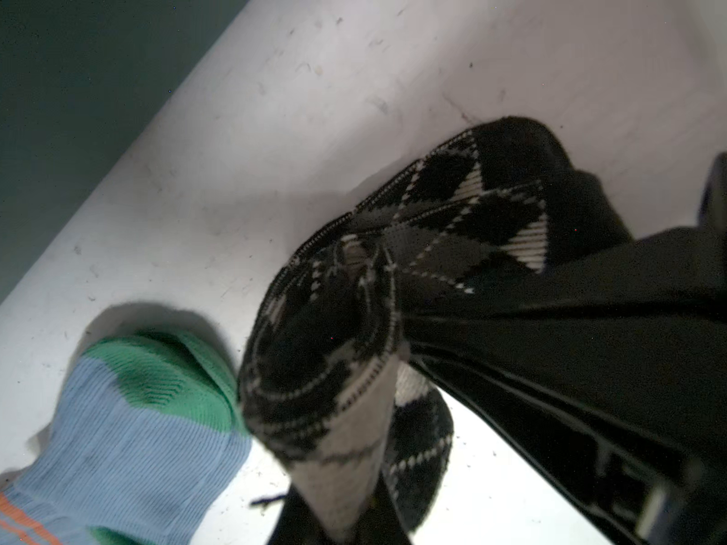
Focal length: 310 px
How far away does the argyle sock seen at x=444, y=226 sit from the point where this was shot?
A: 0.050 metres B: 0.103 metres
B: 0.103 metres
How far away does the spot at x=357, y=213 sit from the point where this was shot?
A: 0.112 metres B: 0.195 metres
A: 0.112 metres
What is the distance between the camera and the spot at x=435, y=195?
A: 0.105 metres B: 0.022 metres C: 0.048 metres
A: 0.105 metres
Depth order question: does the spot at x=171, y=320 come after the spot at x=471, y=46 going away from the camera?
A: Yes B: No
A: Yes
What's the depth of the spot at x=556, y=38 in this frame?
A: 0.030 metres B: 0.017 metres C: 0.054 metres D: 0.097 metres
D: 0.097 metres
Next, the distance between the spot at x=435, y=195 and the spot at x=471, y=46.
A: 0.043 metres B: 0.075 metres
A: 0.043 metres
